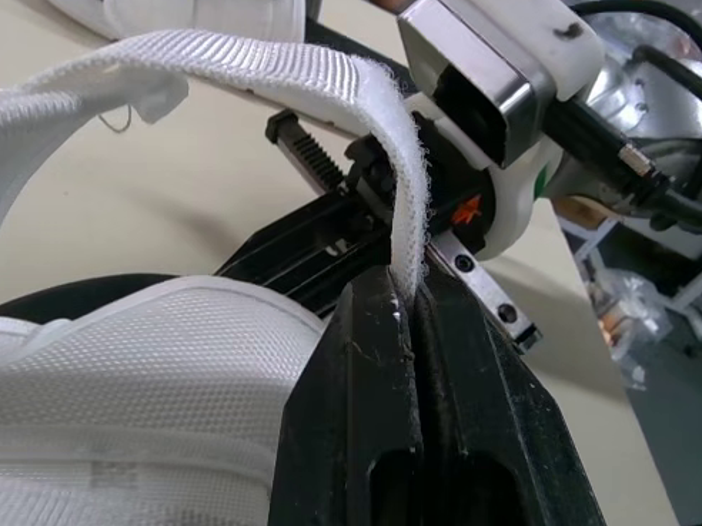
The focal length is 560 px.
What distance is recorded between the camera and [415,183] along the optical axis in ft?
0.274

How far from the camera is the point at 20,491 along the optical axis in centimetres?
9.4

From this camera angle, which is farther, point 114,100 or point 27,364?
point 27,364

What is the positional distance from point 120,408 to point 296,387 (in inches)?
2.04

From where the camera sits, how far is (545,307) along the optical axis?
30.5cm

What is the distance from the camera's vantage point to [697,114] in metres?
0.210

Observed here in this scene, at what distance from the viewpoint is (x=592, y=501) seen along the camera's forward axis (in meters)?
0.058

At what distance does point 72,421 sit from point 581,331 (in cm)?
26.8

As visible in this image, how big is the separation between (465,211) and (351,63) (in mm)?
97

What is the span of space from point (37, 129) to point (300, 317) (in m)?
0.069

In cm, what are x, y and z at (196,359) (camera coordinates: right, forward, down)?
(-3.0, 11.0, 1.9)

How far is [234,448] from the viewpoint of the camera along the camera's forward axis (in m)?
0.101

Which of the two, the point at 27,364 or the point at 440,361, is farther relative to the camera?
the point at 27,364

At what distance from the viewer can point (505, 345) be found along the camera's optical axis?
0.236 feet

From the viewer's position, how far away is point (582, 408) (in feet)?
0.847

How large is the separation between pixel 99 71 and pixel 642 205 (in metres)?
0.115

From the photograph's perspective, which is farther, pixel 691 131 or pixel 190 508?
pixel 691 131

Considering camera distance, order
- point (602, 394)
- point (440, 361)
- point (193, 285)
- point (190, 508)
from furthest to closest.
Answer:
1. point (602, 394)
2. point (193, 285)
3. point (190, 508)
4. point (440, 361)

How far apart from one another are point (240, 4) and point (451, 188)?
0.613 ft

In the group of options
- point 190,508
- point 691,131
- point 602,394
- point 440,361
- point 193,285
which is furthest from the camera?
point 602,394

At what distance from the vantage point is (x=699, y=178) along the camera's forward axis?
0.208 metres

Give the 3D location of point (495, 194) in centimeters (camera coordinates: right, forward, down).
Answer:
(4.7, 18.3, -2.2)

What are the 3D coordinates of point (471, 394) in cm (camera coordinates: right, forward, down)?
(1.3, 6.3, 1.5)
